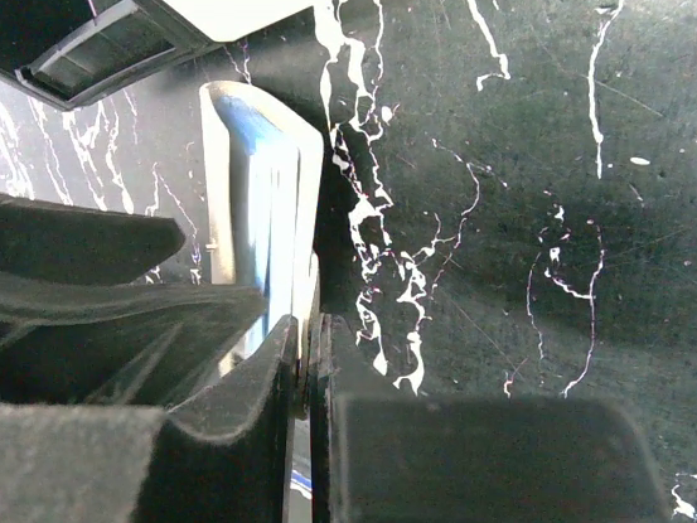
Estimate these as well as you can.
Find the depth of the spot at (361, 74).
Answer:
0.173 m
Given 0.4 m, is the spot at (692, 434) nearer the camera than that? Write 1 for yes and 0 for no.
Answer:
1
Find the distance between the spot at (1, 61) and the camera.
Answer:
0.210 m
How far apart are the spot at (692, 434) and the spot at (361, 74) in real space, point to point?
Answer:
0.158 m
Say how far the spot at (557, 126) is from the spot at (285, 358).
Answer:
0.101 m
